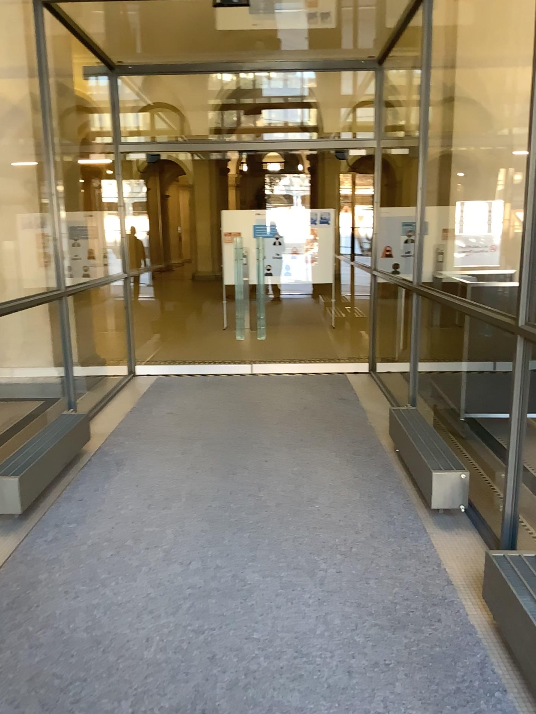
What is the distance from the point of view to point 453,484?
318 cm

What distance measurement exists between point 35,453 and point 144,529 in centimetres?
91

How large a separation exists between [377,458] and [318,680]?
2145mm

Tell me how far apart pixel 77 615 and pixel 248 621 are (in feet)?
2.34

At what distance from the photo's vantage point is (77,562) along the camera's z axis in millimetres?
2865

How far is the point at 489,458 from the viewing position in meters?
3.34

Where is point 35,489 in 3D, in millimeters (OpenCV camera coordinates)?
(-1337, 764, 3427)

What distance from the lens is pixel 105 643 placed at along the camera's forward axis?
2311 mm

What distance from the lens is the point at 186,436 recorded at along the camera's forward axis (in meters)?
4.60

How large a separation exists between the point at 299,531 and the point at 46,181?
10.5 feet

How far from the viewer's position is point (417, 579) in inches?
106

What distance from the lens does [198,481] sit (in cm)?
380

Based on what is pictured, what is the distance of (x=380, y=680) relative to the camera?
211 centimetres

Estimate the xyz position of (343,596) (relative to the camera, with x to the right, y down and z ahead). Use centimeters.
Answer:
(33, 103, 258)

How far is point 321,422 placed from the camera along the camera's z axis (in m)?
4.90

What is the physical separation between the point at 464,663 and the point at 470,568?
2.05ft

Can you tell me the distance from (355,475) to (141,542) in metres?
1.46

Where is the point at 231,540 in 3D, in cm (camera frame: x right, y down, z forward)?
(-19, 94, 307)
